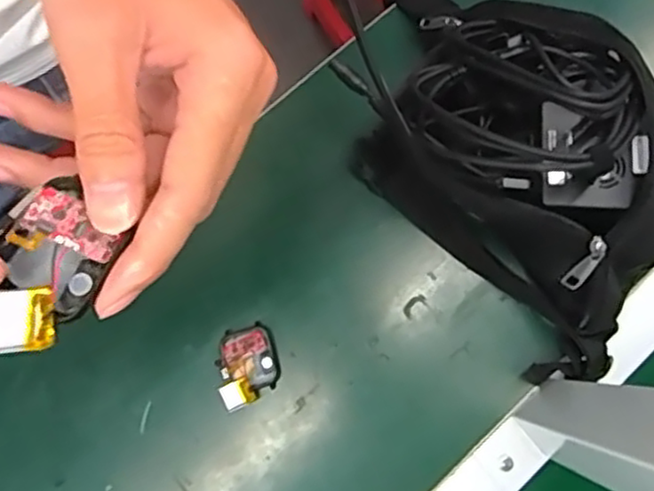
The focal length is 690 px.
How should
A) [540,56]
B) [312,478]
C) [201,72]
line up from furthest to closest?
[312,478], [540,56], [201,72]

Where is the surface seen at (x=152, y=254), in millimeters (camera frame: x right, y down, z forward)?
(-55, 2, 226)

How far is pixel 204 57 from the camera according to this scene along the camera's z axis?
219mm

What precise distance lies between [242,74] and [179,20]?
26 millimetres

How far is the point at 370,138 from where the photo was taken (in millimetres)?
530

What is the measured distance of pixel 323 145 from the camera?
53.5 centimetres

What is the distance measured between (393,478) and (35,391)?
268 millimetres

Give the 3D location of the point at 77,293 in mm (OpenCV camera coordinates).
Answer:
(-81, 15, 235)

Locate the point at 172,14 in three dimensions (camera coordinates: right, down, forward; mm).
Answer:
(-49, -74, 218)

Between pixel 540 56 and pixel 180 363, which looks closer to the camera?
pixel 540 56

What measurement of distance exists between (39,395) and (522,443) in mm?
352

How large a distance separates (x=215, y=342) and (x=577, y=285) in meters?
0.262

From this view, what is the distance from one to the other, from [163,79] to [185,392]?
312 millimetres

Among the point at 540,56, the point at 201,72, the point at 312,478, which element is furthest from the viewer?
the point at 312,478

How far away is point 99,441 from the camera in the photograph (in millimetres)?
522

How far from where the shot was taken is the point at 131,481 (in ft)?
1.696

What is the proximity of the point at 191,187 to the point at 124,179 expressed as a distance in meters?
0.023

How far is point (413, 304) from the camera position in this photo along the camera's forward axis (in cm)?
52.3

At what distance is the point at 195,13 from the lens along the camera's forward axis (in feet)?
0.719

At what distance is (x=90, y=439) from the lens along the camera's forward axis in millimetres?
523

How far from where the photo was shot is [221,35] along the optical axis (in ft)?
0.725
